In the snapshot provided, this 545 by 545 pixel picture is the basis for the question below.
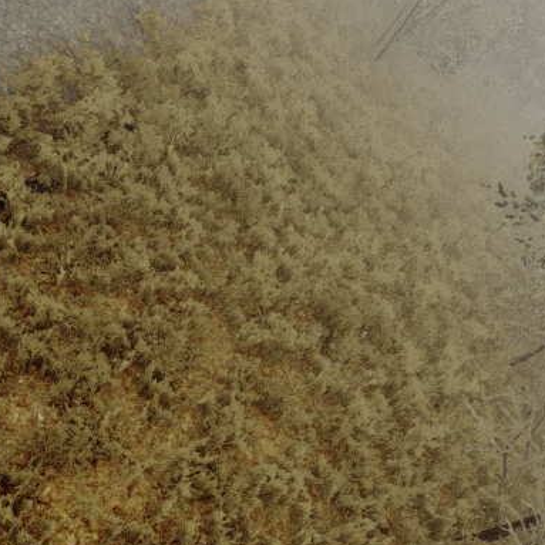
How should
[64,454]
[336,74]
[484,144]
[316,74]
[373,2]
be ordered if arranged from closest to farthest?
[64,454], [316,74], [336,74], [484,144], [373,2]

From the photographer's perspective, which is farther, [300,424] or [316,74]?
[316,74]

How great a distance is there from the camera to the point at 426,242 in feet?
33.4

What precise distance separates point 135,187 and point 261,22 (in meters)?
7.89

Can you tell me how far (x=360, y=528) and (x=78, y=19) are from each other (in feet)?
26.5

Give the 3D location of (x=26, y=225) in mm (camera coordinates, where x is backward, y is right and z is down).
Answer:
(-5395, -2631, -472)

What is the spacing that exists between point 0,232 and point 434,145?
42.9ft

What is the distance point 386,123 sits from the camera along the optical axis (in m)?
13.0

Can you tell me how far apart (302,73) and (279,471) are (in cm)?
1024

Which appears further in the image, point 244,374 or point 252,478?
point 244,374

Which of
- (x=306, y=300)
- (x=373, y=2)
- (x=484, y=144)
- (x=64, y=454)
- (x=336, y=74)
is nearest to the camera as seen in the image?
(x=64, y=454)

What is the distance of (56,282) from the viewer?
207 inches

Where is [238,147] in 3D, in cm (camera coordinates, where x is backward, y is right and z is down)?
(-794, -51, -204)

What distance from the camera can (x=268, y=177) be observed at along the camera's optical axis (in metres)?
8.06

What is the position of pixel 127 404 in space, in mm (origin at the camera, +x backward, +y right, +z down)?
(-4807, -1467, 1390)

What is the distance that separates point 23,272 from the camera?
5.15 m

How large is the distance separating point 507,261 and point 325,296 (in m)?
7.68

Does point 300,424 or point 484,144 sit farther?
point 484,144

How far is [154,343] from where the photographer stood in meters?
4.77

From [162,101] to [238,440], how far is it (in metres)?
5.60

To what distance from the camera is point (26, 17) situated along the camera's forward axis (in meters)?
6.81

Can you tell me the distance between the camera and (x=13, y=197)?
536 centimetres

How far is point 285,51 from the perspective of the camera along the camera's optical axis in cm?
1212
